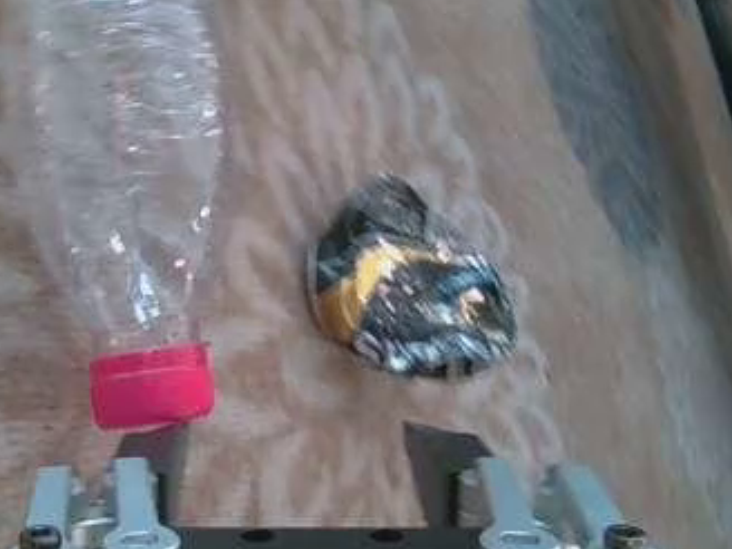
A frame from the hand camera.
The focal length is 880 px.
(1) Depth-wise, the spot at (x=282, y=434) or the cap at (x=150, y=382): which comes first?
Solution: The cap at (x=150, y=382)
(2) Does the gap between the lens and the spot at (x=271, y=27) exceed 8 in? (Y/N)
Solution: Y
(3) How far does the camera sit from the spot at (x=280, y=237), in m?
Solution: About 0.347 m
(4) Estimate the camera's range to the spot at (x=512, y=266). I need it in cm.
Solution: About 56.7 cm
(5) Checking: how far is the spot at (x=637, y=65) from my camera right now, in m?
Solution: About 1.141 m
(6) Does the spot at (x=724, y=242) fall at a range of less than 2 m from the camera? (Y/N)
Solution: Y
